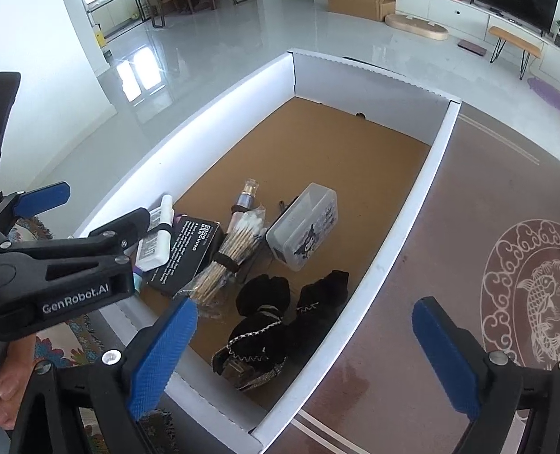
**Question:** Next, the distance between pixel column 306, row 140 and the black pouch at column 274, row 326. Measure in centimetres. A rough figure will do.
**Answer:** 28 centimetres

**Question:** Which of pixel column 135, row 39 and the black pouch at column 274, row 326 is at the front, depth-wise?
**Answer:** the black pouch at column 274, row 326

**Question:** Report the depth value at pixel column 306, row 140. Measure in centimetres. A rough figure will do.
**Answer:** 42 centimetres

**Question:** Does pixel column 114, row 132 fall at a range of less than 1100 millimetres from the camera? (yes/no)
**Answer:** no

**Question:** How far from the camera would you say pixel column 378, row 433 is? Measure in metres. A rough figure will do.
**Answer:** 0.22 metres

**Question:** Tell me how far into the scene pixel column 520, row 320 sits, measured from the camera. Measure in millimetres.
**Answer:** 240 millimetres

